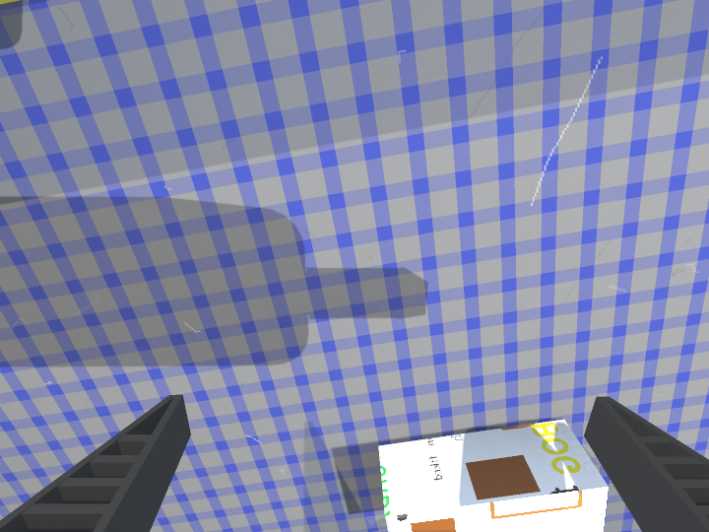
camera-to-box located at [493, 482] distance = 0.161 meters
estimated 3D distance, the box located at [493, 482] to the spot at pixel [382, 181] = 0.123 meters
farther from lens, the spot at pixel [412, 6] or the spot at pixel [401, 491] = The spot at pixel [401, 491]
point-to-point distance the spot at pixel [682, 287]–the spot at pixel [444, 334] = 0.092 meters
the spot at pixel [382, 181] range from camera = 0.138 meters
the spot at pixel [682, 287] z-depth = 0.157 meters
